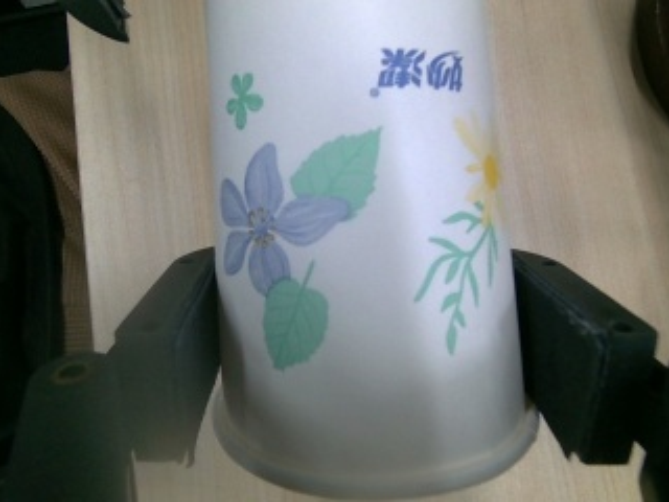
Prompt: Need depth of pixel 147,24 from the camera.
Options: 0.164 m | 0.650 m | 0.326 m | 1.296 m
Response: 0.164 m

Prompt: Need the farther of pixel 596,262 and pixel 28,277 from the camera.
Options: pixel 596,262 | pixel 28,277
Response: pixel 28,277

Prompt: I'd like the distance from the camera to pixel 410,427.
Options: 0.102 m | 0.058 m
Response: 0.058 m

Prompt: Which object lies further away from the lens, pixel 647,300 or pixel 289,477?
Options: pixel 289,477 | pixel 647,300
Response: pixel 647,300

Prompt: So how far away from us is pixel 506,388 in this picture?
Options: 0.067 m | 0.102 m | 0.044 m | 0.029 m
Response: 0.067 m

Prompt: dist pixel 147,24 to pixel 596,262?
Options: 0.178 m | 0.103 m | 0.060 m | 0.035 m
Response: 0.178 m

